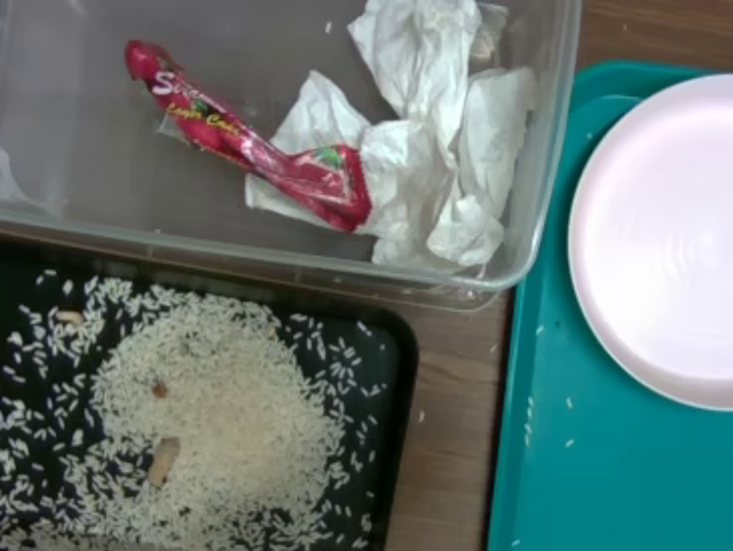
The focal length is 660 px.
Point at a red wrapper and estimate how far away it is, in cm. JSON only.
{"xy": [316, 173], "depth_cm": 34.2}
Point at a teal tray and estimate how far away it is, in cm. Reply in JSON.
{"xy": [647, 513], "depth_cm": 38.5}
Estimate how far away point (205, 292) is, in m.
0.376
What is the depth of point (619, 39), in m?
0.382
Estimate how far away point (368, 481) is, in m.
0.380
